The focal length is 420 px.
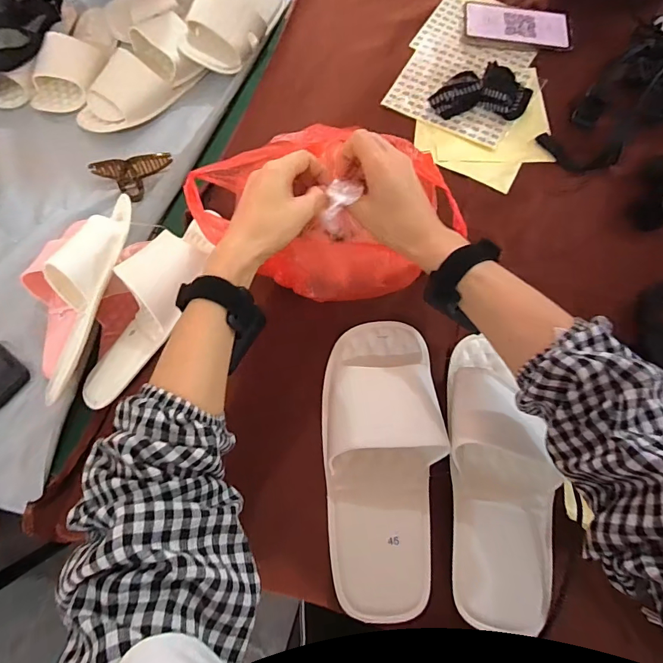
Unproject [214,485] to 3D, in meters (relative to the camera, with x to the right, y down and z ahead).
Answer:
(-0.083, 0.109, 0.293)

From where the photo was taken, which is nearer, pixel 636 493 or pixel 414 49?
pixel 636 493

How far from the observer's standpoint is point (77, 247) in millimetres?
465

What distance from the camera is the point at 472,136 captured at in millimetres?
559

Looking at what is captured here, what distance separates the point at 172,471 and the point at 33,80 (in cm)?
79.1

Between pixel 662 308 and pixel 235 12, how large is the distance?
783mm

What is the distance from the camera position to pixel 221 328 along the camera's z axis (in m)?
0.326

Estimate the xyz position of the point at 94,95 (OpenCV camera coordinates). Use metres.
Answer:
(-0.390, -0.389, 0.685)

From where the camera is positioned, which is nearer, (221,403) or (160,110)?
(221,403)

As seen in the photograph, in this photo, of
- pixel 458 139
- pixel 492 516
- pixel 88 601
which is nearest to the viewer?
pixel 88 601

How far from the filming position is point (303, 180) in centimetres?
41.0

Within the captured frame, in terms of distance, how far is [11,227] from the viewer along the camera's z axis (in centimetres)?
63.7

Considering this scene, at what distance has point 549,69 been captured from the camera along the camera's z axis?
0.600m

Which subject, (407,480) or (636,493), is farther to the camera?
(407,480)

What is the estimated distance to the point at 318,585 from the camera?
0.389 meters

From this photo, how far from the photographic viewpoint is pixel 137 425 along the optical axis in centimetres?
27.5

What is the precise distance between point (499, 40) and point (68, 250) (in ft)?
2.170

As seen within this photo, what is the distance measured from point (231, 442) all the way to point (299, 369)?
0.577 feet

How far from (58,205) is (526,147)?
687mm

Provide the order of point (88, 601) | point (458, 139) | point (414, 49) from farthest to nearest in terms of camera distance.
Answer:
1. point (414, 49)
2. point (458, 139)
3. point (88, 601)

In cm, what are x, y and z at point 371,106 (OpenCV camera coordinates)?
(5.6, -31.9, 59.0)

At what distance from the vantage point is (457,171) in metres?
0.545

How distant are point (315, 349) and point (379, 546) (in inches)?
8.53
